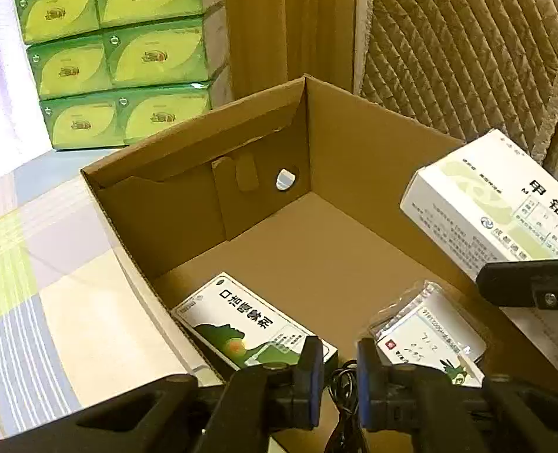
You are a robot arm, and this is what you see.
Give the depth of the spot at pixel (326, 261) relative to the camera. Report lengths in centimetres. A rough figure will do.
38
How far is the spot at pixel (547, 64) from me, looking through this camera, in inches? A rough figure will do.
21
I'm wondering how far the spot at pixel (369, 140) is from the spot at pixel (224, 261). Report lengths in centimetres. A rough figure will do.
16
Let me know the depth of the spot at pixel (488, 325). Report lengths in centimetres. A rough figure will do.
30
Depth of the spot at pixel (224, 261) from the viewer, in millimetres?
389
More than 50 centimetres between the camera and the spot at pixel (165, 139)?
nope
